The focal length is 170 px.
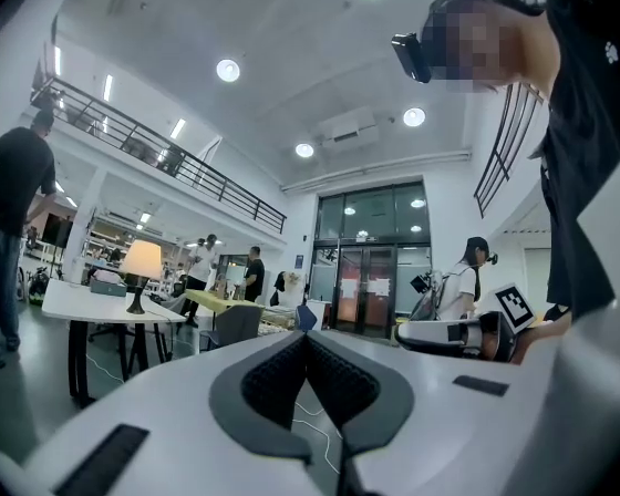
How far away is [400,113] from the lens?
11.118 ft

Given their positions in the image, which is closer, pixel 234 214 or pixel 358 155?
pixel 234 214

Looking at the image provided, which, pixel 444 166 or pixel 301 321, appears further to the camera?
pixel 444 166

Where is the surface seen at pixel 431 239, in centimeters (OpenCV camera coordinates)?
(300.4, -21.5, 366.6)

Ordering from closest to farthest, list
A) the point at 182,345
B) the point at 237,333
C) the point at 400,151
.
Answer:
the point at 237,333 → the point at 182,345 → the point at 400,151

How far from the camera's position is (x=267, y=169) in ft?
17.17

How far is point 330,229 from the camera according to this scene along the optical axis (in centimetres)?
541.8

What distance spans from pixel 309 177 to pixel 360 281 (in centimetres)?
385.2

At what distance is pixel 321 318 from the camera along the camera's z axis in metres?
4.27

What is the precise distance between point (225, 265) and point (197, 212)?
4521 mm

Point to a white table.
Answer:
(82,305)

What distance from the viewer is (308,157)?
535.0cm

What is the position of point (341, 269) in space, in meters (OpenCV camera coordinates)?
(0.930, 0.635, 4.862)

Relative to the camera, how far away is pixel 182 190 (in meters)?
2.87

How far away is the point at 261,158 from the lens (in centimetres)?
501.3

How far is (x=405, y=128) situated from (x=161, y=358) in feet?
20.86

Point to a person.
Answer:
(4,245)

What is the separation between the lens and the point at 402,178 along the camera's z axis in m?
4.42

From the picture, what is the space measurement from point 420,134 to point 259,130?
4701mm

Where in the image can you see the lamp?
(141, 261)
